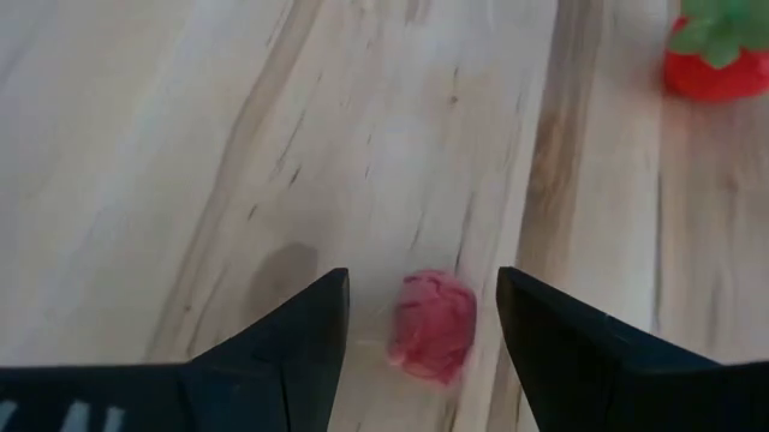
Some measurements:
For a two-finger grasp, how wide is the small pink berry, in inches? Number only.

0.8

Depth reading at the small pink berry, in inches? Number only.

3.6

